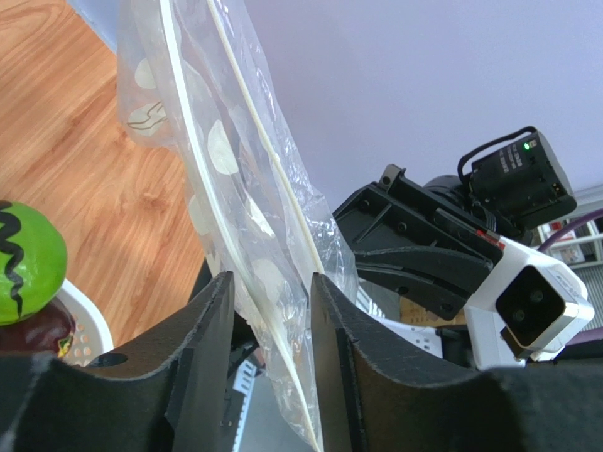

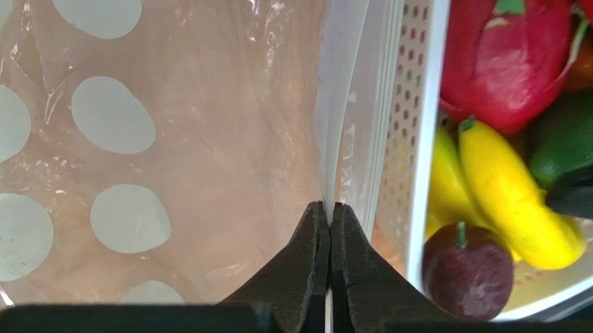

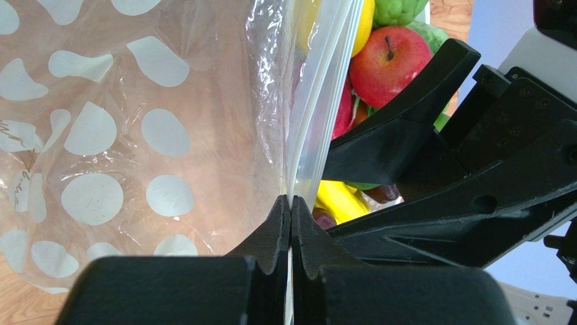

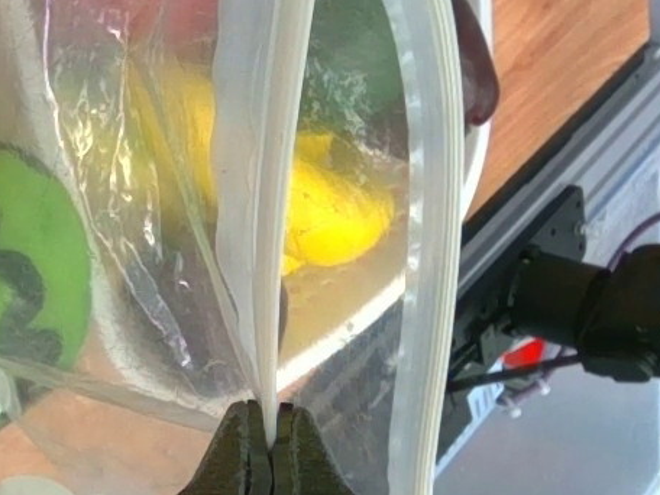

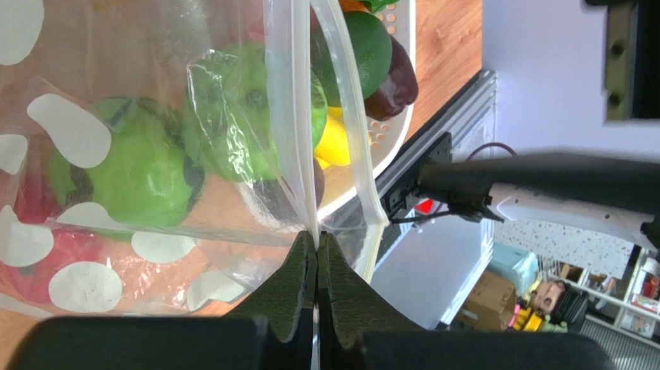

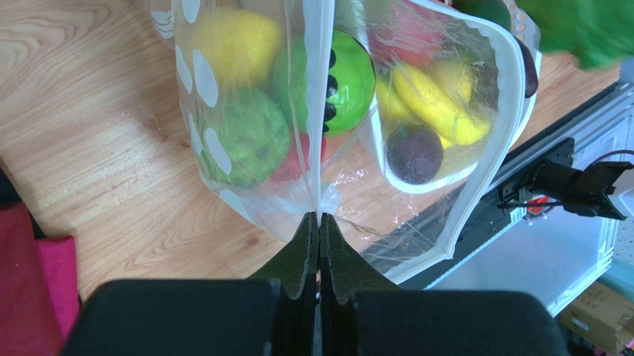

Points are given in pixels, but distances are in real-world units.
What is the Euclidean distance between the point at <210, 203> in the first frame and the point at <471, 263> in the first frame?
18.0 cm

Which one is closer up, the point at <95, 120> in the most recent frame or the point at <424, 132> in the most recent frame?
the point at <424, 132> in the most recent frame

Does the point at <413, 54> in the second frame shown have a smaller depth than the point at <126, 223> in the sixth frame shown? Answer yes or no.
yes

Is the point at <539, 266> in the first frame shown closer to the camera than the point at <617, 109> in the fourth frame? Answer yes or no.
yes

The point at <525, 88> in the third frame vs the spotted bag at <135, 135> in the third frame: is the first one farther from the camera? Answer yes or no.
no

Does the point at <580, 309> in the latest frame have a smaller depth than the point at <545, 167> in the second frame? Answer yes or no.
no

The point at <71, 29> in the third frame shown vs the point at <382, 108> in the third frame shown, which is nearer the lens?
the point at <382, 108> in the third frame shown

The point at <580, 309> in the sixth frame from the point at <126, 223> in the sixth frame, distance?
355.9 cm

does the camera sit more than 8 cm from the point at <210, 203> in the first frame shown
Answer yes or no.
yes

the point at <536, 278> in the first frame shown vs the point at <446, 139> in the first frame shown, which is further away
the point at <446, 139> in the first frame shown

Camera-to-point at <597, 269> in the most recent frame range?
91.2 cm

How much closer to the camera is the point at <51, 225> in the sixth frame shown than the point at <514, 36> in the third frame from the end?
34.4 cm

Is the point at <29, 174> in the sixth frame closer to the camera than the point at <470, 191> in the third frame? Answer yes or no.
no

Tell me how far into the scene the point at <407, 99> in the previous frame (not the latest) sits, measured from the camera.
39.4 cm

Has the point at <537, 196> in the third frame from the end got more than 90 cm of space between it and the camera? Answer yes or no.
no

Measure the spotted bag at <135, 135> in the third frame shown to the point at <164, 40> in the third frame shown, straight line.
8.4 cm

